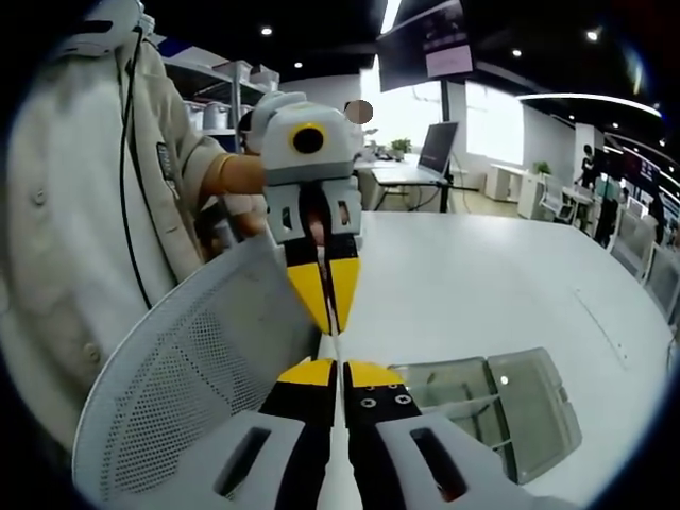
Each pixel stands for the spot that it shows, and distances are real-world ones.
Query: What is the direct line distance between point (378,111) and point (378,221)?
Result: ~431.6 cm
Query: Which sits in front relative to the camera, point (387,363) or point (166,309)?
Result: Pretty sure it's point (166,309).
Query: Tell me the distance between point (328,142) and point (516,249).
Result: About 61.0 cm, straight-line.
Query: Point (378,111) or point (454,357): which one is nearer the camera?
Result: Looks like point (454,357).
